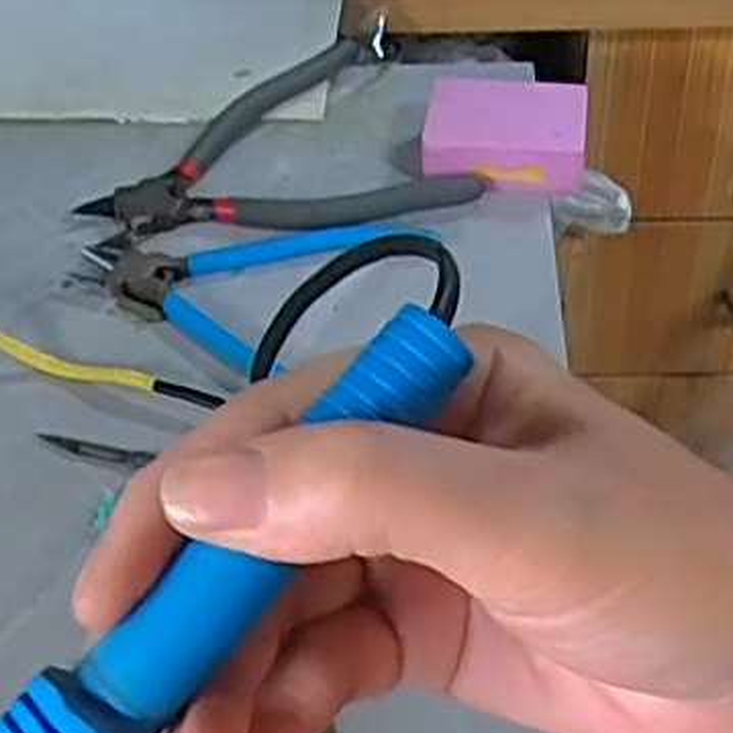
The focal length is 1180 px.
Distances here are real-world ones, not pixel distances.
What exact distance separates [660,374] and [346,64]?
409 mm

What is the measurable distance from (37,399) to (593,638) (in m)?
0.318

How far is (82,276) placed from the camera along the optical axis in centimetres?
51.7

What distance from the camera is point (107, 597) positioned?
193mm

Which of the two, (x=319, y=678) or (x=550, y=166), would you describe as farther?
(x=550, y=166)

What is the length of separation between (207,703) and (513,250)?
34.9cm

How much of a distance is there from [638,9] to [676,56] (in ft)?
0.167

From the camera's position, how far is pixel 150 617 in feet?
0.648

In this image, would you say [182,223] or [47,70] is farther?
[47,70]

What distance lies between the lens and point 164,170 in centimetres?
55.3

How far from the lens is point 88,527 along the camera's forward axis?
42.1 centimetres

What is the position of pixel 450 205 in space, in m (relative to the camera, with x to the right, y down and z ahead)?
(0.038, -0.074, 0.534)

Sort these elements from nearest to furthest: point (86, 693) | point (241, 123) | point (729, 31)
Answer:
point (86, 693)
point (241, 123)
point (729, 31)

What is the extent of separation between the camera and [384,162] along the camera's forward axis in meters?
0.565

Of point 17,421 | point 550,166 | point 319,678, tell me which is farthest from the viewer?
point 550,166

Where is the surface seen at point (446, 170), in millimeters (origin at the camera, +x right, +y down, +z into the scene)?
(37, -91, 542)

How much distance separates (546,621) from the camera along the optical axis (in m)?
0.198

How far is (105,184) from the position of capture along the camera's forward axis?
1.821ft

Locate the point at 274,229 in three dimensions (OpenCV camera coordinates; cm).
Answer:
(-4.1, -6.2, 53.2)

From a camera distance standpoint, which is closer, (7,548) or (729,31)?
(7,548)

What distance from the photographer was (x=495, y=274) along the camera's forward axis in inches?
20.08

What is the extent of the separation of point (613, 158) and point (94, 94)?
0.351 m

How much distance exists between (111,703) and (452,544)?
59 millimetres
